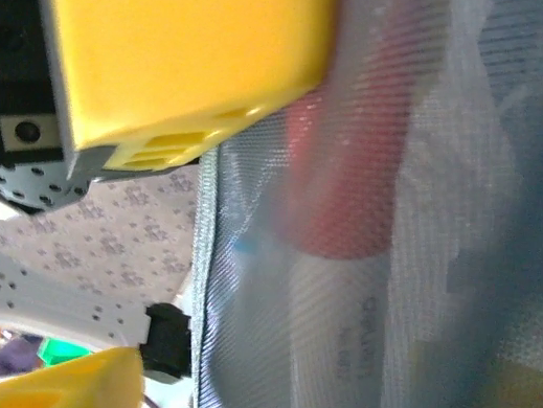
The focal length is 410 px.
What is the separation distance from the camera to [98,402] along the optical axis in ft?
0.25

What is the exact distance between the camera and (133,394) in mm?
94

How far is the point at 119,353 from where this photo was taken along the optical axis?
89 millimetres

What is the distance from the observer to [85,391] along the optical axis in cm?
7.2

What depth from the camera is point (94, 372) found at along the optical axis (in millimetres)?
77

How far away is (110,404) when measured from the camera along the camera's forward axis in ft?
0.27

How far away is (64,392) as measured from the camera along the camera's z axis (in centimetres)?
6.9
